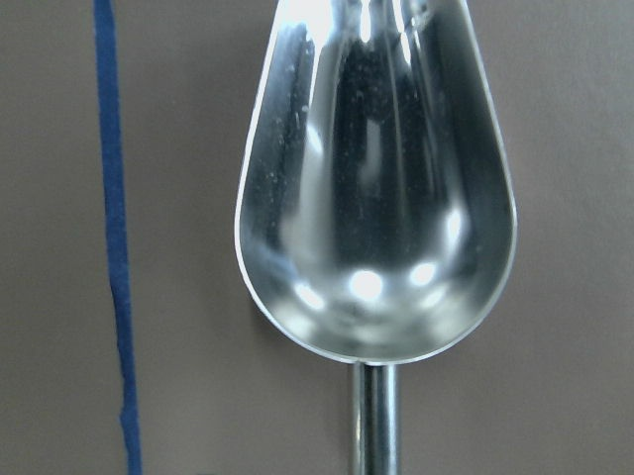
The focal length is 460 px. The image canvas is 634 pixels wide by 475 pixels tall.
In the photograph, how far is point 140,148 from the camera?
0.679ft

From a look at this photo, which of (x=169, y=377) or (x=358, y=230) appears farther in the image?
(x=169, y=377)

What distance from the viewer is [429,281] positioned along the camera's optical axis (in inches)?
7.38

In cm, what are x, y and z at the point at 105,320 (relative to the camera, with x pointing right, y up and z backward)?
(-9.9, -3.9, -21.4)

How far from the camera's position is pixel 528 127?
0.196m

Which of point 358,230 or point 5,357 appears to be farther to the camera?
point 5,357

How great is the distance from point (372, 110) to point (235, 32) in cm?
7.0

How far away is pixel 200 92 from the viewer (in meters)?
0.203

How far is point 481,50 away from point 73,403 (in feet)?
0.807

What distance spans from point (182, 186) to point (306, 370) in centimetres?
10.1

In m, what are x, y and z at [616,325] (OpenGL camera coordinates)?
(0.131, -0.039, -0.201)

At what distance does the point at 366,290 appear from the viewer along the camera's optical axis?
0.623 feet

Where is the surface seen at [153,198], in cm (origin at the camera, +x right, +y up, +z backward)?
(-7.5, 1.7, -20.8)

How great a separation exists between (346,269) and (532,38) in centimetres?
12.6

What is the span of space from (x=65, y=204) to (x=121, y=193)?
0.088 feet

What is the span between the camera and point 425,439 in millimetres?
210

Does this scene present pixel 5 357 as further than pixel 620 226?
Yes

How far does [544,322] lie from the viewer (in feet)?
0.664

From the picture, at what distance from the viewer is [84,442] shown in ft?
0.719

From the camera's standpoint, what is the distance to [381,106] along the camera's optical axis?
0.193m

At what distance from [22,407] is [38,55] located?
0.166 m
